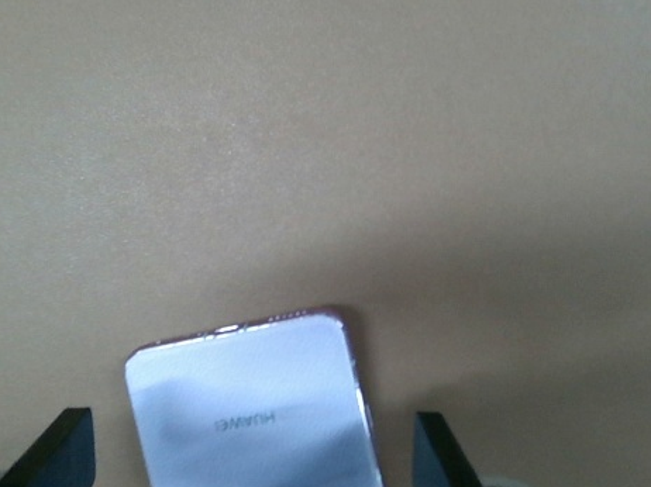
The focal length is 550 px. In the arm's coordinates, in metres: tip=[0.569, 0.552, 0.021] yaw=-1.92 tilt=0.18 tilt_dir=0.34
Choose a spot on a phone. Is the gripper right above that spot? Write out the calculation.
Phone: at (252, 414)
Spot straight below the gripper: (266, 411)
Offset right in the image ≈ -0.005 m
Offset up in the image ≈ -0.001 m
Image right, in the arm's axes = (cos(yaw), sin(yaw)) = (cos(-1.92), sin(-1.92)) = (-0.342, -0.940)
Image up, in the arm's axes = (-sin(yaw), cos(yaw)) = (0.940, -0.342)
Move = offset right · image right + offset up · image up = -0.005 · (-0.342, -0.940) + (-0.001) · (0.940, -0.342) = (0.001, 0.005) m
Target = tip + move = (0.569, 0.552) + (0.001, 0.005) = (0.570, 0.557) m
Length of the move = √(0.001² + 0.005²) = 0.005 m
Lined up (within 0.02 m)? 0.005 < 0.02, so yes
